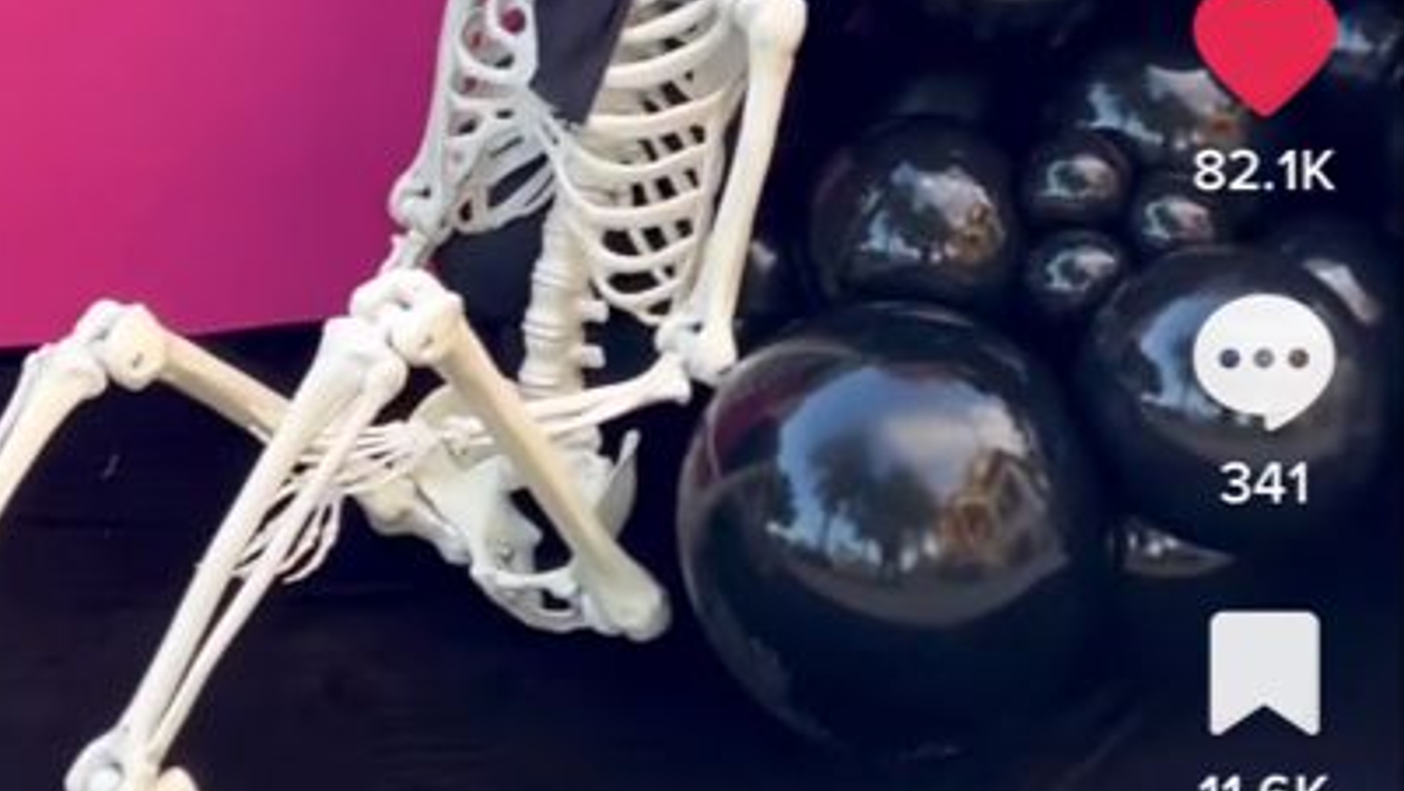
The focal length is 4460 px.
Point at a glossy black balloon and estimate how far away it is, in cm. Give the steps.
Position in the image: (898, 533)
Opposite edges: (796, 327), (992, 733)
Size in the image = √((992 − 796)² + (733 − 327)²) = 451 px
Actual size ≈ 42.0 cm
Distance from the camera = focal length × actual size / size in the image = 4460 × 42.0 / 451 = 415.3 cm
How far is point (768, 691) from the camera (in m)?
4.18
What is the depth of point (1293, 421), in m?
3.85
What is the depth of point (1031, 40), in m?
4.42
